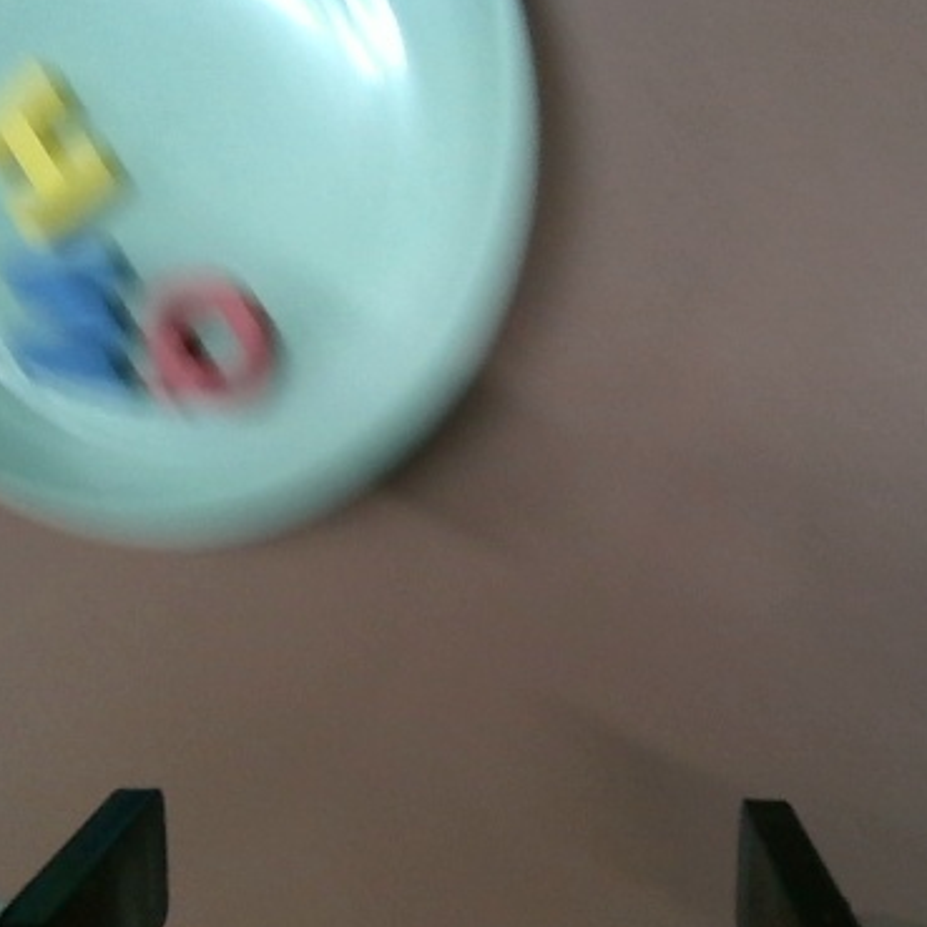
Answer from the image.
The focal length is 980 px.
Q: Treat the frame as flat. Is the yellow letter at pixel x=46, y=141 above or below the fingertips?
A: above
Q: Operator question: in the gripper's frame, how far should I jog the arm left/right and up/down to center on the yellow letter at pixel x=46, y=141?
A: 11.0 centimeters left and 14.0 centimeters up
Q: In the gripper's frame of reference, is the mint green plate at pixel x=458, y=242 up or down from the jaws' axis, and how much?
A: 11.2 centimeters up
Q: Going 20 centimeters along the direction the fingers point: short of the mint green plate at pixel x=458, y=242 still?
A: no
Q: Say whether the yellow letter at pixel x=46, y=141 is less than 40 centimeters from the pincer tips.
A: yes
